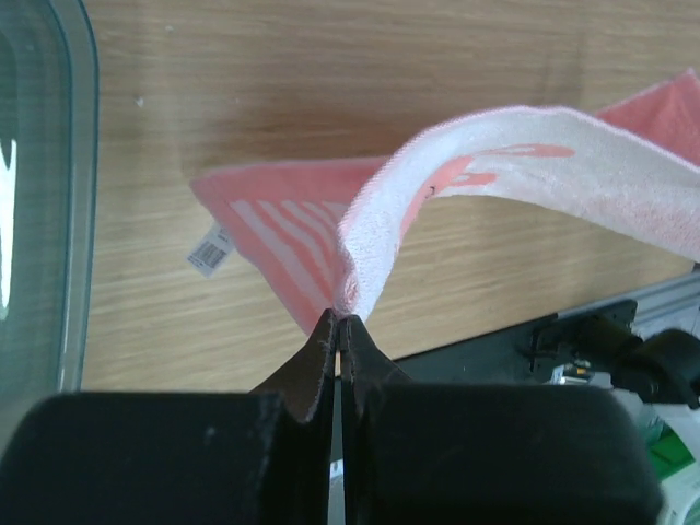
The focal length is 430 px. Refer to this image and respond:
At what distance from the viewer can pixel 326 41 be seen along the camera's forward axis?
331 millimetres

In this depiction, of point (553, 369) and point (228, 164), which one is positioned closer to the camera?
point (228, 164)

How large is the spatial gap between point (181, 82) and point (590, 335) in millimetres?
555

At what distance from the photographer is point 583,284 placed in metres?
0.572

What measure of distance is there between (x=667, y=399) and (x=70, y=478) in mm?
600

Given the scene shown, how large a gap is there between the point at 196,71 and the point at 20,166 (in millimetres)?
130

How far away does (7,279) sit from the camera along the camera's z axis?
292mm

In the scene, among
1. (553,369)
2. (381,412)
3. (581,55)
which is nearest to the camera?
(381,412)

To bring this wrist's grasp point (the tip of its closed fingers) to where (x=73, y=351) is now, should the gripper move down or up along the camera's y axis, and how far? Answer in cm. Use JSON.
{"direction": "down", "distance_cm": 4.8}

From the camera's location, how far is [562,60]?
436 millimetres

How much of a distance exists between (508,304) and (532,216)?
4.34 inches

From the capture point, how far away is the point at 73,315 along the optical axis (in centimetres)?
31.7

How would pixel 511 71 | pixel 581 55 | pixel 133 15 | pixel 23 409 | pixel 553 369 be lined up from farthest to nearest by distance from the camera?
pixel 553 369, pixel 581 55, pixel 511 71, pixel 23 409, pixel 133 15

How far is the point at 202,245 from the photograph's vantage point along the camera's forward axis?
1.122 ft

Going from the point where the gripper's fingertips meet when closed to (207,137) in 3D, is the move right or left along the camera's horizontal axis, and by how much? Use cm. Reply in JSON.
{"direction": "left", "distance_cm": 10.3}

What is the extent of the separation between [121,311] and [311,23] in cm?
26.4

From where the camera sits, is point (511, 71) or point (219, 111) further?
point (511, 71)

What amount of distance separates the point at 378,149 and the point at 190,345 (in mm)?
235

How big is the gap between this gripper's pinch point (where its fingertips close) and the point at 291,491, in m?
0.104

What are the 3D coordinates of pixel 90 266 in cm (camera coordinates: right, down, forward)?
(-19.1, 0.1, 31.2)

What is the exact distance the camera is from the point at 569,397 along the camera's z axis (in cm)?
3.4

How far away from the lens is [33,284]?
0.984 feet

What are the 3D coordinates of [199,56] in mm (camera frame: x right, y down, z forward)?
(-106, -146, 298)

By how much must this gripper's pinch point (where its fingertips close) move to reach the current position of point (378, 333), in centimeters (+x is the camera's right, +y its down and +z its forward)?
(3.2, 5.3, 29.9)

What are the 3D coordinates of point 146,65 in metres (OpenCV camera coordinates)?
(-0.138, -0.135, 0.287)

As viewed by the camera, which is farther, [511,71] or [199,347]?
[511,71]

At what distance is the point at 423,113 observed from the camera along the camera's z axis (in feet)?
1.270
